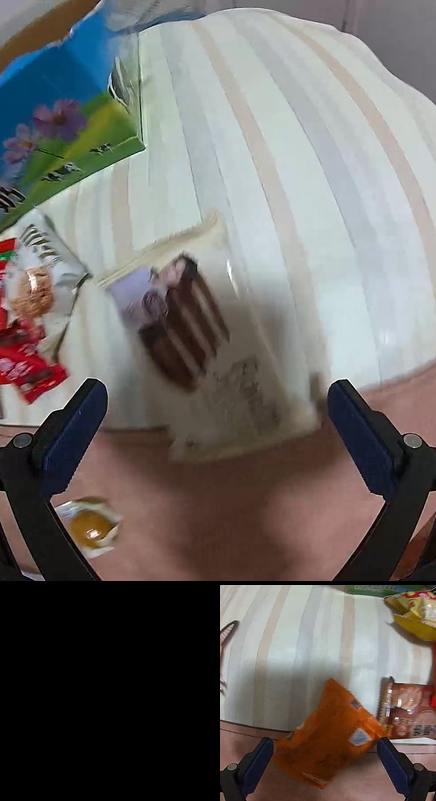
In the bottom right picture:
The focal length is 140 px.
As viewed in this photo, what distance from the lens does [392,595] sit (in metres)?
0.117

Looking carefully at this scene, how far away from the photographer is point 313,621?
12.2 cm

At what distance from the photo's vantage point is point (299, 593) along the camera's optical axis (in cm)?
12.6

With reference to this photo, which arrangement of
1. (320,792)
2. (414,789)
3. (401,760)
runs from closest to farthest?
(414,789) < (401,760) < (320,792)

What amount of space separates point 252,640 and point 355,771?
0.173 m

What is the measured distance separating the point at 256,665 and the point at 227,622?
92 millimetres

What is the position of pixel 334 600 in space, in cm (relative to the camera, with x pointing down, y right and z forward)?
(-9.8, 0.7, 12.3)

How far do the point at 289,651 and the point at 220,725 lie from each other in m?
0.122

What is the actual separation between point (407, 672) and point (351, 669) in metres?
0.055

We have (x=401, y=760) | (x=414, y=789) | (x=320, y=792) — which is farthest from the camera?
(x=320, y=792)

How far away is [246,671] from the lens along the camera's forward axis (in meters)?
0.128

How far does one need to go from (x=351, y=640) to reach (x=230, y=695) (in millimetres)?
142

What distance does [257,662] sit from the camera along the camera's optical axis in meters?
0.128

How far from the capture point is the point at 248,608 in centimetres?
13.2

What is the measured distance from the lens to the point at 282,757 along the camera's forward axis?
0.112 m

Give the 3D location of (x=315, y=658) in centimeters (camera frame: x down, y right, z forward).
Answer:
(-3.1, -1.1, 12.1)

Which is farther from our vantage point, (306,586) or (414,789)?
(306,586)

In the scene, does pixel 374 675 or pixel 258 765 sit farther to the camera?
pixel 374 675

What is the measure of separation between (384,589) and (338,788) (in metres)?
0.221

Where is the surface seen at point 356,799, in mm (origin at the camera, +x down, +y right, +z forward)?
(110, 30, 109)

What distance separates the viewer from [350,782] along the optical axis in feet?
0.366

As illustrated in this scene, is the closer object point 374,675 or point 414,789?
point 414,789

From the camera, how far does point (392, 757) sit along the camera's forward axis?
0.078 m
